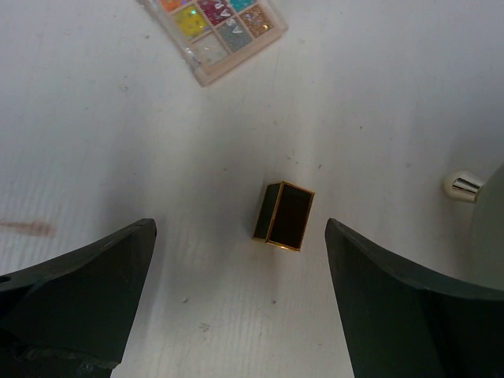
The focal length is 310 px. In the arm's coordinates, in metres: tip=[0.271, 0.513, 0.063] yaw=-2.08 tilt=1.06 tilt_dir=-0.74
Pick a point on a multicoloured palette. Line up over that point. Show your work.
Multicoloured palette: at (217, 33)
Going straight down, the gripper lands at: (217, 228)
Error right in the image ≈ -0.005 m
Error up in the image ≈ 0.118 m
Image right, in the arm's axes = (cos(yaw), sin(yaw)) = (cos(-2.08), sin(-2.08)) = (-0.487, -0.873)
Image up, in the arm's axes = (-sin(yaw), cos(yaw)) = (0.873, -0.487)
Move = error right * image right + error up * image up = -0.005 * (-0.487, -0.873) + 0.118 * (0.873, -0.487) = (0.105, -0.053) m
Goal = tip + move = (0.271, 0.513) + (0.105, -0.053) = (0.376, 0.460) m
Distance to move = sqrt(0.105^2 + (-0.053)^2) = 0.118 m
Lined up before the move (within 0.02 m)? 0.118 >= 0.02, so no
